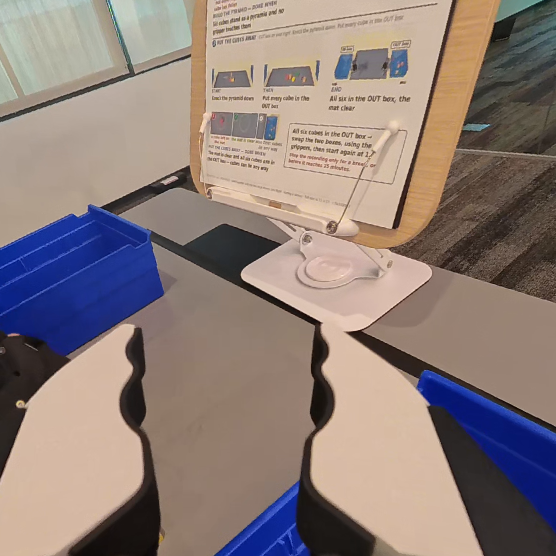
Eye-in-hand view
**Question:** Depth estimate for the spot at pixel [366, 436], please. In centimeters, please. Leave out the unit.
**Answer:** 8.2

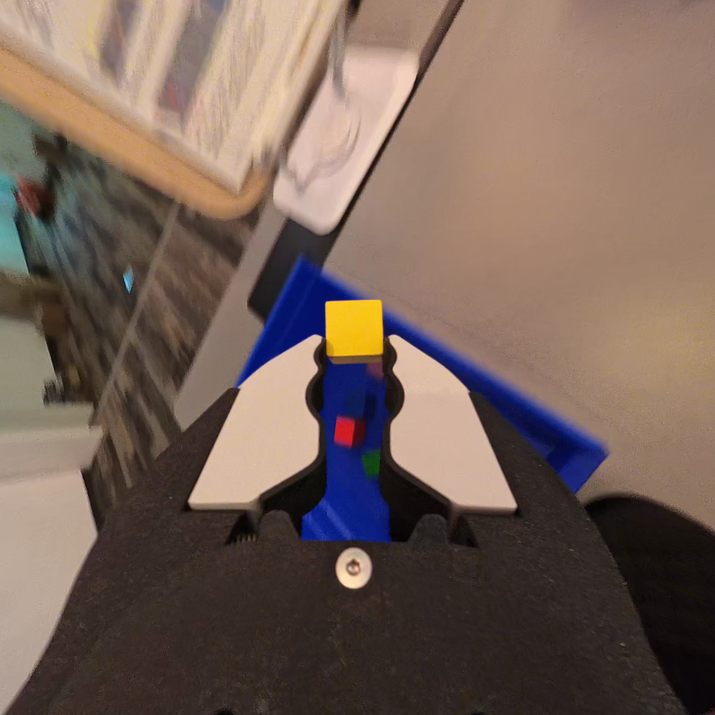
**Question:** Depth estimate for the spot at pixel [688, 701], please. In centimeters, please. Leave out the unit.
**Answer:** 18.7

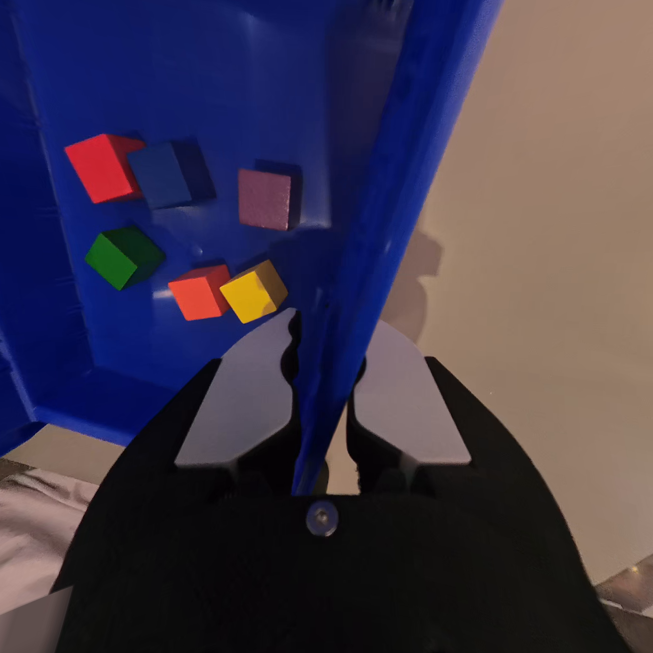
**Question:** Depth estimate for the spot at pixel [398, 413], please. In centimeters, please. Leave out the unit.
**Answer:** 7.5

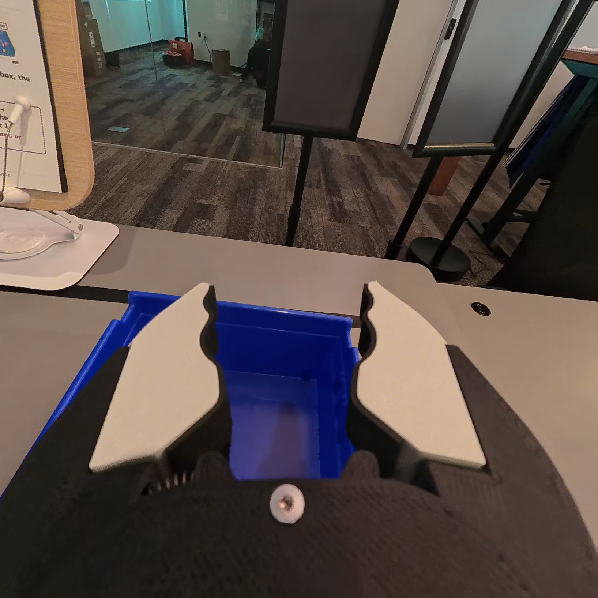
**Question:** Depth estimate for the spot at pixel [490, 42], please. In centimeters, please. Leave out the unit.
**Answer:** 50.7

